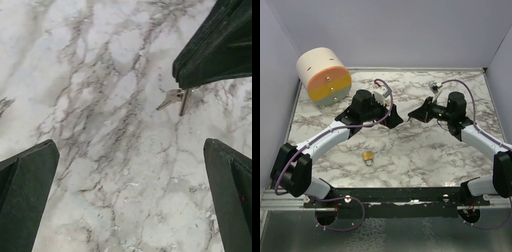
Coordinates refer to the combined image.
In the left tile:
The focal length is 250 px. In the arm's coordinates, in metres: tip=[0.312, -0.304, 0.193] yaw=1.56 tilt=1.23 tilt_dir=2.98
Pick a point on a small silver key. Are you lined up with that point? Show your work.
Small silver key: at (175, 99)
Where the gripper would land if lowered straight down: (81, 172)
Gap right in the picture ≈ 0.040 m
Gap up in the picture ≈ 0.039 m
Picture right, in the arm's axes = (cos(yaw), sin(yaw)) = (cos(1.56), sin(1.56)) = (0.011, 1.000)
Picture up, in the arm's axes = (-sin(yaw), cos(yaw)) = (-1.000, 0.011)
Move = gap right × picture right + gap up × picture up = 0.040 × (0.011, 1.000) + 0.039 × (-1.000, 0.011) = (-0.039, 0.040) m
Target = tip + move = (0.312, -0.304) + (-0.039, 0.040) = (0.273, -0.264) m
Distance to move = √((-0.039)² + 0.040²) = 0.056 m
Lined up (within 0.02 m)? 0.056 ≥ 0.02, so no
